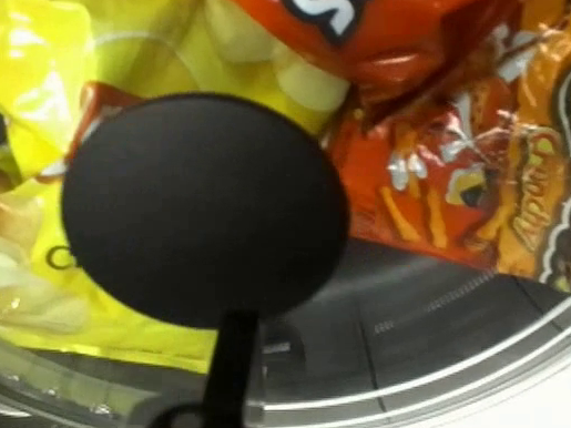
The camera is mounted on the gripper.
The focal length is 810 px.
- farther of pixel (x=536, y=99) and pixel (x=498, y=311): pixel (x=498, y=311)
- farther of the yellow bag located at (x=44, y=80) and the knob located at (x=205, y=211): yellow bag
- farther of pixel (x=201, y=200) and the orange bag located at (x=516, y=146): orange bag located at (x=516, y=146)
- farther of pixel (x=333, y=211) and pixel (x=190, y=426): pixel (x=333, y=211)
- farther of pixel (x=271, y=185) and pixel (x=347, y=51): pixel (x=347, y=51)
